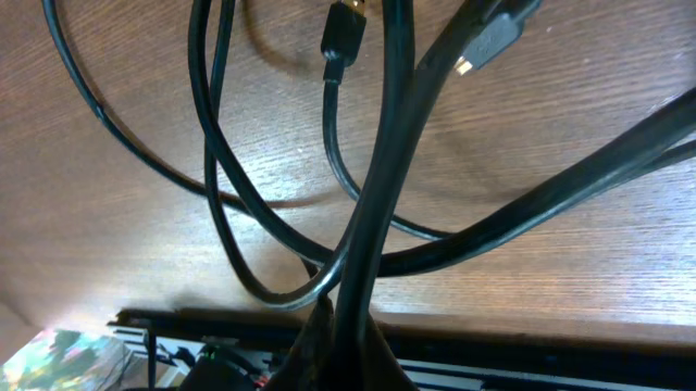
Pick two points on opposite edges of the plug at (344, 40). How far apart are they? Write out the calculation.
Real size ≈ 1.6 cm
Opposite edges: (323, 35), (361, 44)
Apparent size = √((361 − 323)² + (44 − 35)²) = 39 px
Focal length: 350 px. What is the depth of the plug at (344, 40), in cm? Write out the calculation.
Distance from the camera = focal length × real size / apparent size = 350 × 1.6 / 39 = 14.4 cm
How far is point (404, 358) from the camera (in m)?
0.249
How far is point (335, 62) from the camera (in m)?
0.142
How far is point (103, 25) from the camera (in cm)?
20.2
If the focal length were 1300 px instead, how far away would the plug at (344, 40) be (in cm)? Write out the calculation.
Distance from the camera = focal length × real size / apparent size = 1300 × 1.6 / 39 = 53.3 cm
